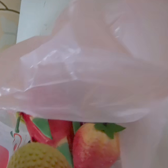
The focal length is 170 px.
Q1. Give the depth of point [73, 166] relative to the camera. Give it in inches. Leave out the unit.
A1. 9.2

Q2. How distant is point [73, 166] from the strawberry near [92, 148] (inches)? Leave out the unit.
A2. 1.7

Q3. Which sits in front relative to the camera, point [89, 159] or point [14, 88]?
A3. point [14, 88]

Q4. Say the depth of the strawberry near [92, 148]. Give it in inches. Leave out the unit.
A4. 8.4

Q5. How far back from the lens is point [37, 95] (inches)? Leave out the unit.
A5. 4.7

